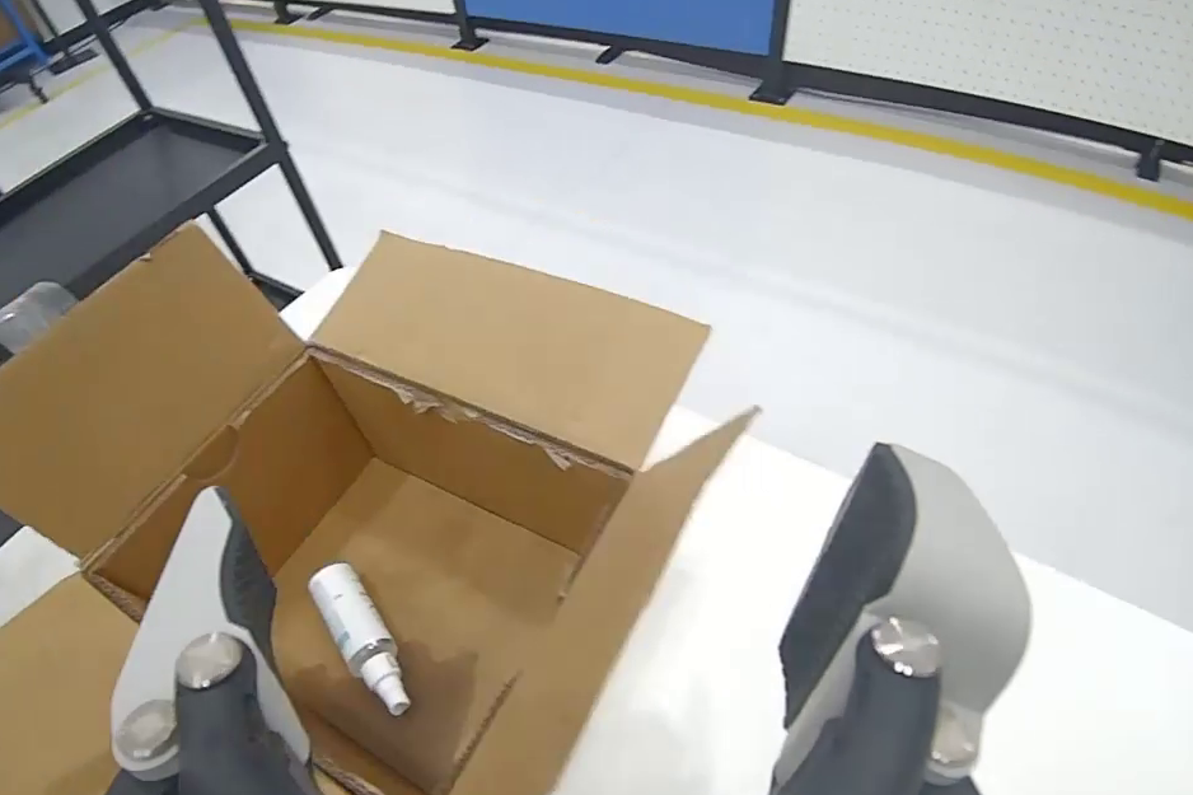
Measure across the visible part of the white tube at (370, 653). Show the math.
Real span ≈ 12.8 cm
Edges: (326, 568), (401, 712)
Span in the image = √((401 - 326)² + (712 - 568)²) = 162 px
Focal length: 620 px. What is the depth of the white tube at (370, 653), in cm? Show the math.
Distance from the camera = focal length · real span / span in the image = 620 · 12.8 / 162 = 49.0 cm
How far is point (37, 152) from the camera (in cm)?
256.0
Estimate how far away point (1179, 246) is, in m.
1.541
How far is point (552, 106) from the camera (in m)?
2.266
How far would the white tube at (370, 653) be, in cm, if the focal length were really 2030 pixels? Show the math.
Distance from the camera = focal length · real span / span in the image = 2030 · 12.8 / 162 = 160.4 cm
